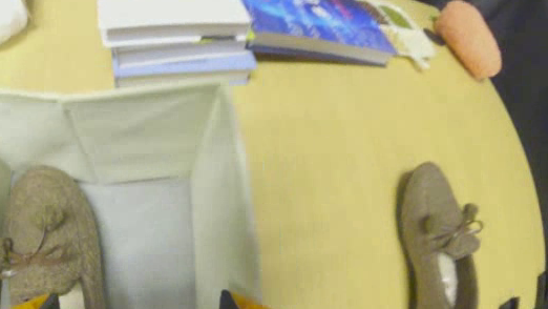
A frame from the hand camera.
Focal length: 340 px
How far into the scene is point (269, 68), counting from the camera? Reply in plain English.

Approximately 458 millimeters.

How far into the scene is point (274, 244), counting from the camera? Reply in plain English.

Approximately 335 millimeters.

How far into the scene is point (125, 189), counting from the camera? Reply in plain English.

Approximately 307 millimeters.

